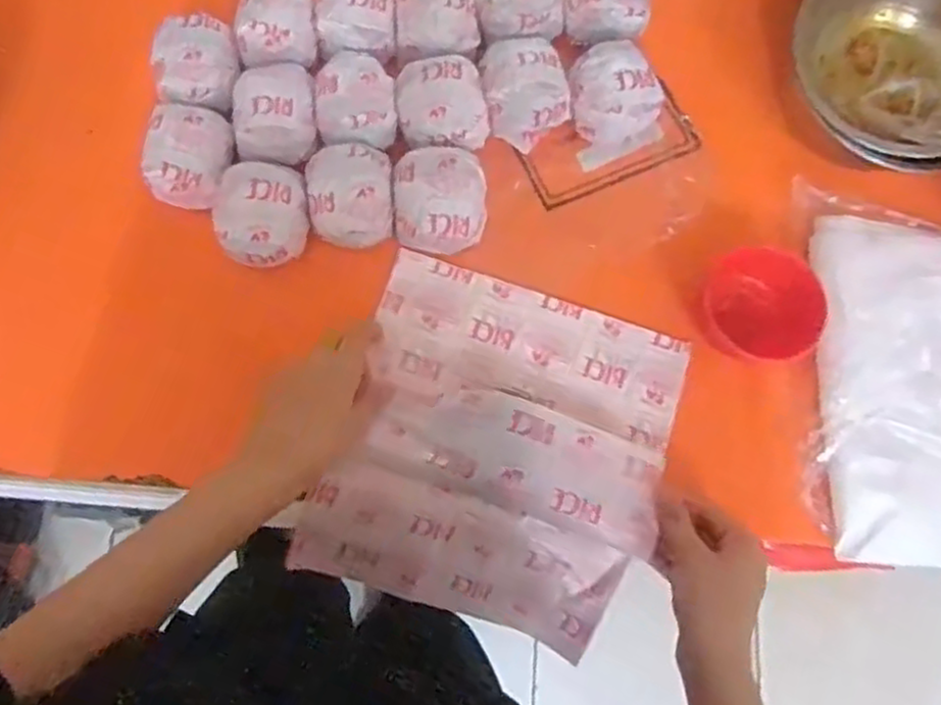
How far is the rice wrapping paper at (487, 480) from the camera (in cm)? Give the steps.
Opposite edges: (355, 448), (653, 550)
Real size ≈ 24.4 cm
Size in pixels = √((653 − 355)² + (550 − 448)²) = 315 px
Focal length ≈ 720 px
Depth = focal length × real size / size in pixels = 720 × 24.4 / 315 = 55.8 cm
